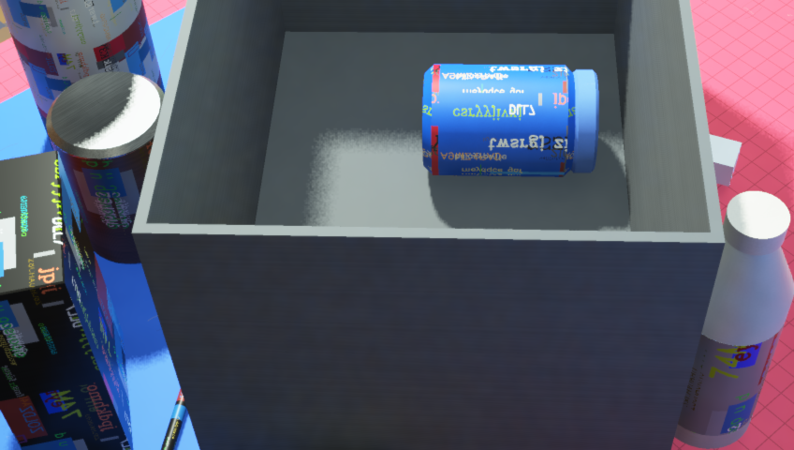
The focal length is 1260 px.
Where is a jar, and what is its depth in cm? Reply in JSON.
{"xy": [509, 120], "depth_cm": 80.9}
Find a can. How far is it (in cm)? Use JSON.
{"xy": [107, 153], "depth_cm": 74.7}
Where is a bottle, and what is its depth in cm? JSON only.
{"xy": [739, 323], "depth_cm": 63.5}
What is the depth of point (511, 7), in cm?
93.6
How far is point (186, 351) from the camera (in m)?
0.63
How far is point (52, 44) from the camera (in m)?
0.79
